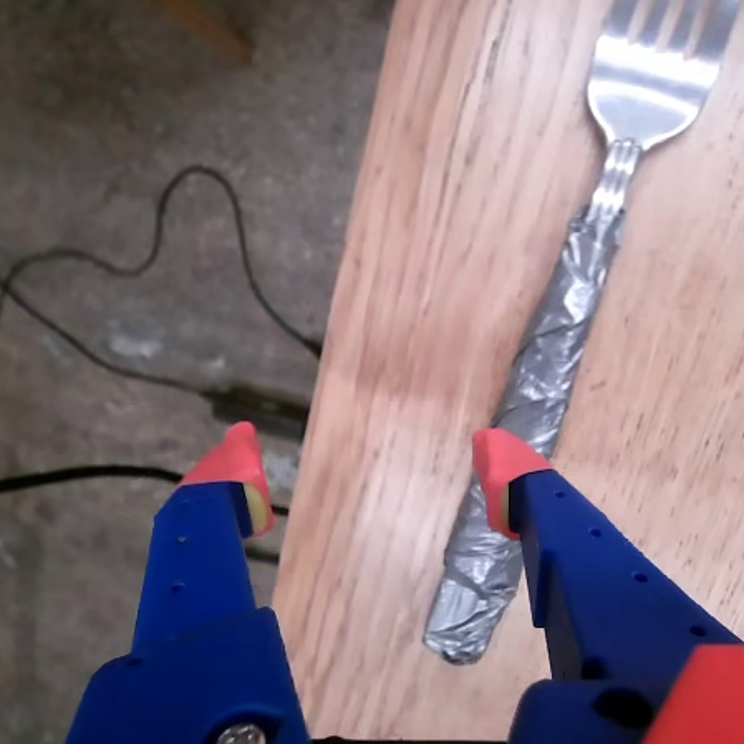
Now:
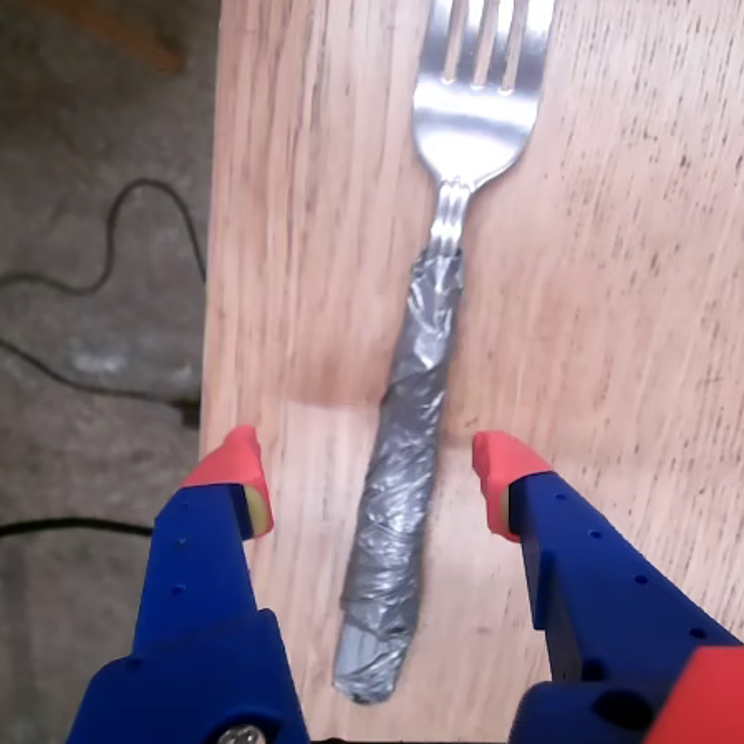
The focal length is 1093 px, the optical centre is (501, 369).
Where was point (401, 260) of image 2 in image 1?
moved
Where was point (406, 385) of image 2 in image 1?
moved
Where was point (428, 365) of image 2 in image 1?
moved
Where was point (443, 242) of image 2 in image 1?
moved
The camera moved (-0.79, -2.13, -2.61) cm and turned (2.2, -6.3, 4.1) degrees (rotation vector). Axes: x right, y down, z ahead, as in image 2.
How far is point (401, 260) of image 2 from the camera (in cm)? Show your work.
Match in image 1: it moved, so can't triangulate
Estimated depth ≈ 21.6 cm
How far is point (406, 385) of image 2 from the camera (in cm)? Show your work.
Match in image 1: it moved, so can't triangulate
Estimated depth ≈ 21.2 cm
